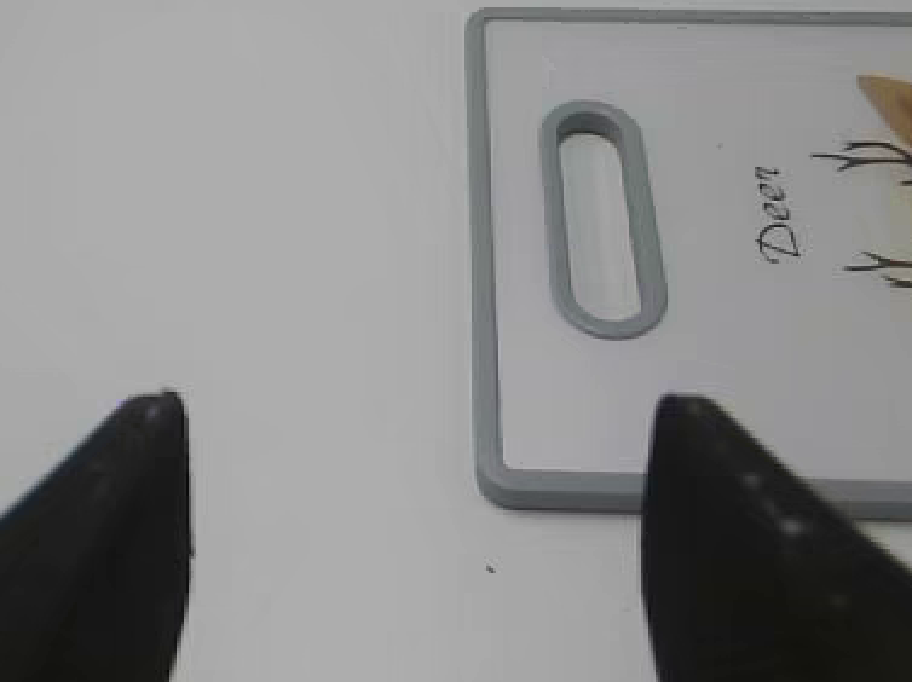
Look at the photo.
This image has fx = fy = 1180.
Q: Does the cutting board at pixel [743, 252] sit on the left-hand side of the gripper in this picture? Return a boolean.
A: false
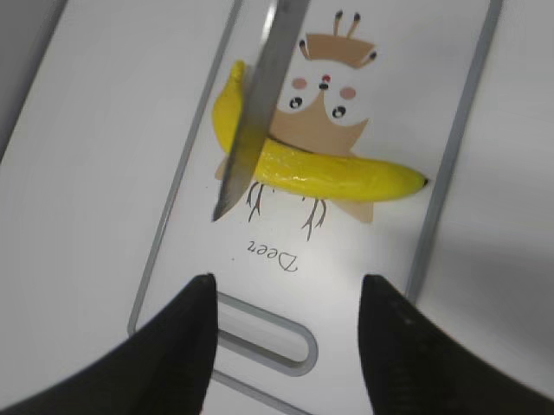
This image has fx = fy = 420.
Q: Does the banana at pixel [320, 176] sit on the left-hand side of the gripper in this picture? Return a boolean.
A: false
